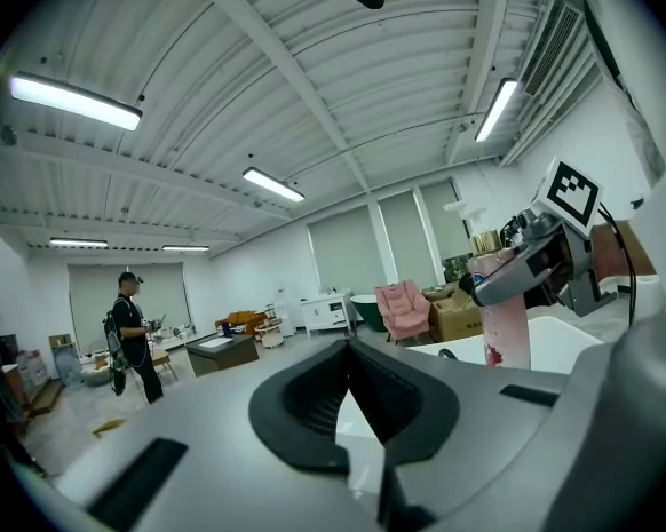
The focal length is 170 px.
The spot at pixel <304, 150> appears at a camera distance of one hundred ninety-seven centimetres.
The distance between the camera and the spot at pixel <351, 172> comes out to two hundred seventy-five centimetres.
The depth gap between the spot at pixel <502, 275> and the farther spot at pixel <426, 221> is two hundred eighty-nine centimetres.
